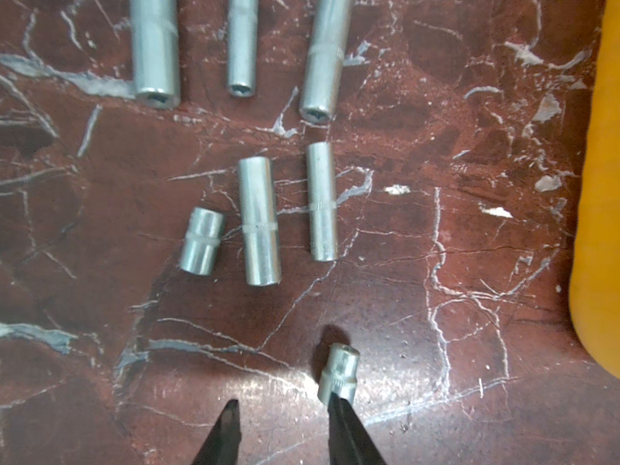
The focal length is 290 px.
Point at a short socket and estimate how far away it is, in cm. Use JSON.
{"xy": [339, 373], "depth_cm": 12.8}
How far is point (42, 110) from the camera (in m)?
0.119
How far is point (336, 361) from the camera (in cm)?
12.9
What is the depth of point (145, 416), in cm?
13.0
